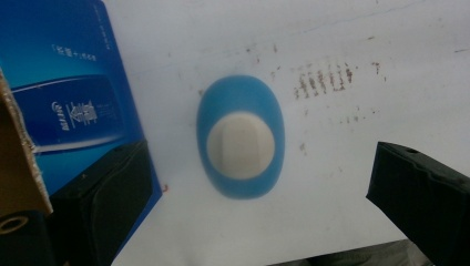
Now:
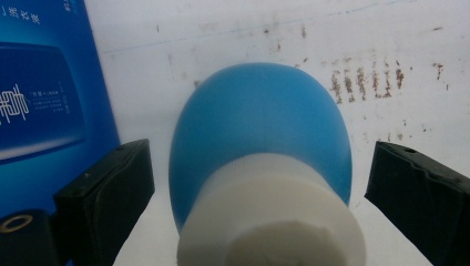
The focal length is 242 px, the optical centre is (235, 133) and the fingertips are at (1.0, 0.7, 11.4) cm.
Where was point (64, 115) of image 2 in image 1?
[113, 120]
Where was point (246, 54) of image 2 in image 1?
[235, 67]
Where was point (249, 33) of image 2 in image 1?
[236, 53]
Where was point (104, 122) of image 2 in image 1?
[135, 125]
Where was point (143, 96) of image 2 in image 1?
[161, 105]
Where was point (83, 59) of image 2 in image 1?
[119, 81]
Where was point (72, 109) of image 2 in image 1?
[118, 116]
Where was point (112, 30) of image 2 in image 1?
[136, 59]
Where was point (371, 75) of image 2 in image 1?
[328, 75]
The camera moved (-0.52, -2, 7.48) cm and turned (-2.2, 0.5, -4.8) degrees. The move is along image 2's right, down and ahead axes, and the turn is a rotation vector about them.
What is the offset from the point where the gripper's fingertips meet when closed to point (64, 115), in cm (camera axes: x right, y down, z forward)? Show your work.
In image 1: (113, 120)
Lens distortion: small
Corrected for the turn = (113, 120) rotated by (2.2, -0.5, 4.8) degrees = (112, 100)
Parallax in x = 112 − 64 = 48 px
Pixels from centre = 112 − 235 = -123 px
Depth = (focal length × move right − pixels from centre × move ahead) ÷ parallax = (242 × (-0.52) − (-123) × 7.48) ÷ 48 = (-125.84 − (-920.04)) ÷ 48 = 794.2 ÷ 48 = 16.5 cm
Right of the camera = (x − centre x) × depth ÷ focal length = (64 − 235) × 16.5 ÷ 242 = -11.7 cm
Down from the camera = (y − centre y) × depth ÷ focal length = (115 − 133) × 16.5 ÷ 242 = -1.2 cm
From the fingertips = (right, down, depth) − fingertips = (-11.7, -1.2, 16.5) − (1.0, 0.7, 11.4) = (-12.7, -1.9, 5.1) cm
Between the fingers? no
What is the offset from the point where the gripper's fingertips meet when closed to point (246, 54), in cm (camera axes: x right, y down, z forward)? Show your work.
In image 1: (235, 67)
Lens distortion: small
Corrected for the turn = (235, 67) rotated by (2.2, -0.5, 4.8) degrees = (239, 57)
Parallax in x = 239 − 246 = -7 px, too small to triangulate
Estimated depth ≈ 21.2 cm
Right of the camera = (x − centre x) × depth ÷ focal length = (246 − 235) × 21.2 ÷ 242 = 1.0 cm
Down from the camera = (y − centre y) × depth ÷ focal length = (54 − 133) × 21.2 ÷ 242 = -6.9 cm
From the fingertips = (right, down, depth) − fingertips = (1.0, -6.9, 21.2) − (1.0, 0.7, 11.4) = (0.0, -7.6, 9.8) cm
Between the fingers? no
